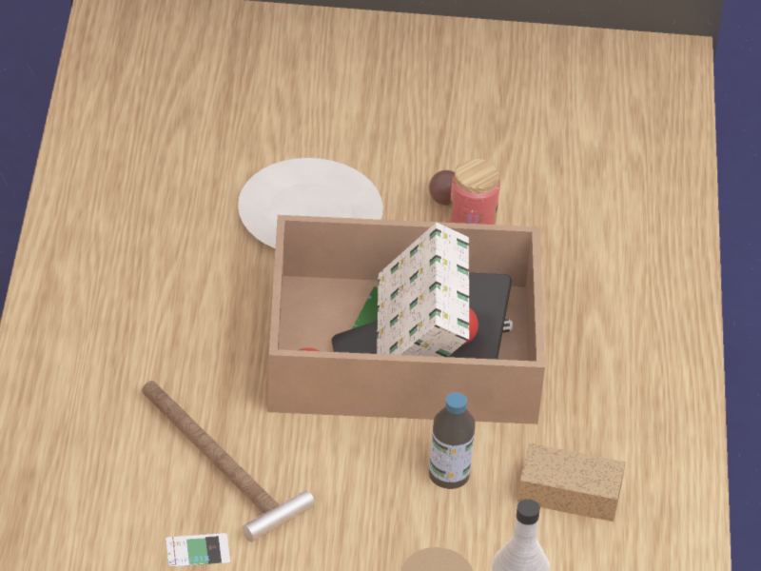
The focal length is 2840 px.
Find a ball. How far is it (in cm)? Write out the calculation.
Position in the image: (441, 187)
Opposite edges: (438, 203), (442, 170)
Size in the image = √((442 - 438)² + (203 - 170)²) = 33 px
Actual size ≈ 5.3 cm
Depth = focal length · actual size / size in the image = 2840 · 5.3 / 33 = 456.1 cm
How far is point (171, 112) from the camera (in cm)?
465.7
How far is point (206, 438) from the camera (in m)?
4.10
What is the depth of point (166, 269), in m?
4.39
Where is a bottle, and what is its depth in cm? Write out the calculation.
Position in the image: (452, 443)
Opposite edges: (432, 438), (473, 442)
Size in the image = √((473 - 432)² + (442 - 438)²) = 41 px
Actual size ≈ 5.8 cm
Depth = focal length · actual size / size in the image = 2840 · 5.8 / 41 = 401.8 cm
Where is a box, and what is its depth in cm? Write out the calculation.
Position in the image: (572, 482)
Opposite edges: (522, 472), (619, 491)
Size in the image = √((619 - 522)² + (491 - 472)²) = 99 px
Actual size ≈ 14.1 cm
Depth = focal length · actual size / size in the image = 2840 · 14.1 / 99 = 404.5 cm
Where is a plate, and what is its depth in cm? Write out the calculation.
Position in the image: (305, 194)
Opposite edges: (240, 214), (369, 180)
Size in the image = √((369 - 240)² + (214 - 180)²) = 133 px
Actual size ≈ 22.1 cm
Depth = focal length · actual size / size in the image = 2840 · 22.1 / 133 = 471.9 cm
